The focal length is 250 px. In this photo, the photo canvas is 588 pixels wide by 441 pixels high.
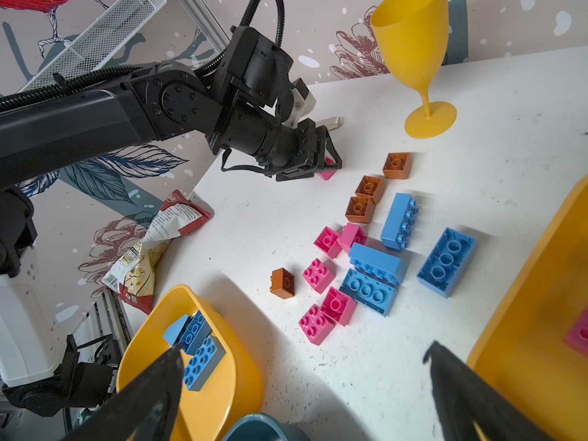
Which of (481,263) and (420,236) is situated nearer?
(481,263)

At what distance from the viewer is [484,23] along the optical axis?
1.186 feet

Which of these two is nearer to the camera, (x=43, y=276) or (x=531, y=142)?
(x=531, y=142)

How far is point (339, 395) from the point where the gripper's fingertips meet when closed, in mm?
223

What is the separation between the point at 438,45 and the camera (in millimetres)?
279

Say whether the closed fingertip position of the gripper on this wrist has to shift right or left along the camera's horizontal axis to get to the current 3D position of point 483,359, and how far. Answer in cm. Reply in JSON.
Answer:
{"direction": "right", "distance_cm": 13.8}

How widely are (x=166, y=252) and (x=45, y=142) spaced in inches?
17.13

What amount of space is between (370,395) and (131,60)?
83.5cm

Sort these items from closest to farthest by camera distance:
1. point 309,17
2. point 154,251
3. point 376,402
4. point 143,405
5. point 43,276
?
point 143,405 → point 376,402 → point 309,17 → point 154,251 → point 43,276

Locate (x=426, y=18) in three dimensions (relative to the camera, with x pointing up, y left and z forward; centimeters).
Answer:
(20.3, -14.2, 25.5)

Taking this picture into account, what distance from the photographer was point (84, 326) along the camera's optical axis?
27.18 inches

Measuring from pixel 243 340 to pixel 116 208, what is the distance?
559mm

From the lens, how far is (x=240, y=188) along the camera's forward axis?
60.2 cm

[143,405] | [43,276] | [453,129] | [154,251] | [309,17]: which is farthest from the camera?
[43,276]

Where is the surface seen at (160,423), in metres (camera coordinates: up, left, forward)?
(-0.061, 0.043, 0.084)

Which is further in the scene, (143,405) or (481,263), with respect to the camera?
(481,263)

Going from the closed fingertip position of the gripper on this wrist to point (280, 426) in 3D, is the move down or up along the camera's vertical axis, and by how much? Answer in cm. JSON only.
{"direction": "down", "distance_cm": 12.5}

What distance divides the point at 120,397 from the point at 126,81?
0.899 ft

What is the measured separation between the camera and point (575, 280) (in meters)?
0.204

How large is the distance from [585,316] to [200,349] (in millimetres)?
430

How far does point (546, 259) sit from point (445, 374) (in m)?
0.191

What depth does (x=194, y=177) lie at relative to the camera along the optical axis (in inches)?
32.04

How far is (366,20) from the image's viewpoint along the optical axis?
1.540 feet

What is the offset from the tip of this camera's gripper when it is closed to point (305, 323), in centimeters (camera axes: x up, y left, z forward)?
(-7.0, -1.1, 21.4)

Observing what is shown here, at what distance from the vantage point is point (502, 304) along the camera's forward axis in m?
0.178

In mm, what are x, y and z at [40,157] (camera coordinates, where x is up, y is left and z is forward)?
(56, 240, 247)

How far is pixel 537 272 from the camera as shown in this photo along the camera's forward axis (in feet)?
0.615
